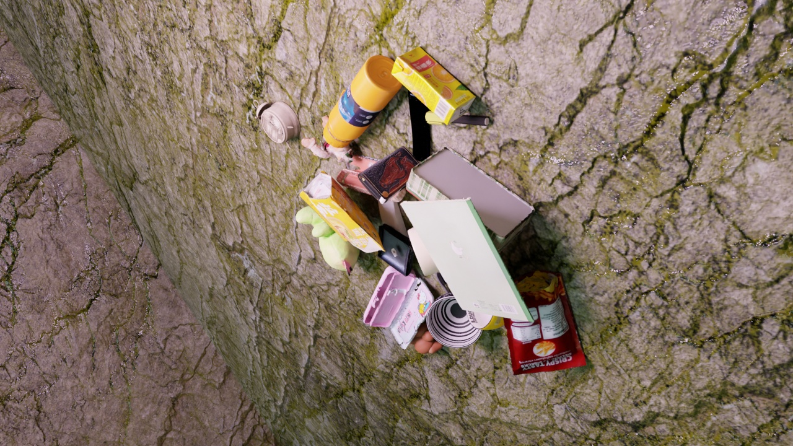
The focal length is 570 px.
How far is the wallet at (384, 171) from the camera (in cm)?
107.8
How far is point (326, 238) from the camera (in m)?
1.32
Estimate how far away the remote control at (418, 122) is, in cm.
103.8
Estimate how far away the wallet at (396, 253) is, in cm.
125.1
